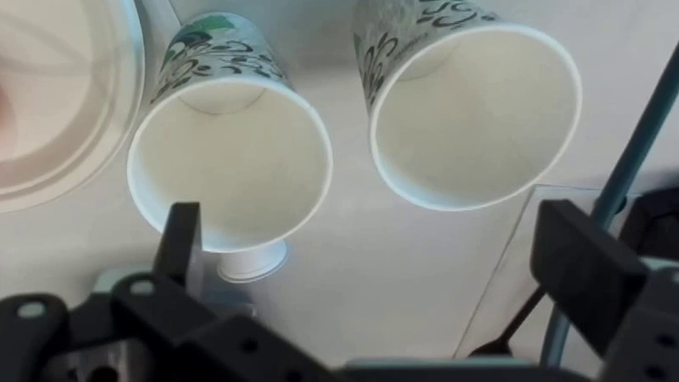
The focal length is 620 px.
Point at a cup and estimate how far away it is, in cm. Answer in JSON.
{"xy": [467, 76], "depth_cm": 32.0}
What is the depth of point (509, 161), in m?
0.280
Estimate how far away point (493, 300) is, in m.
0.470
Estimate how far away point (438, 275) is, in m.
0.454
